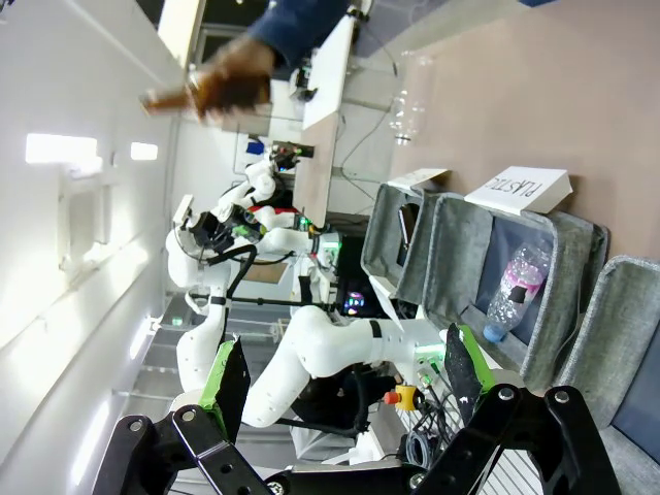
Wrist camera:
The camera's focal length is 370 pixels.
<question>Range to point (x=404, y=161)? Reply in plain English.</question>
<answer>From the lens, point (x=404, y=161) is about 97.1 cm away.</answer>
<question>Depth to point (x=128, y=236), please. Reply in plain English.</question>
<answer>The range from the camera to point (x=128, y=236) is 375.5 cm.</answer>
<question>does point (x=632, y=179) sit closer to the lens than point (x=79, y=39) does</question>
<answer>yes</answer>
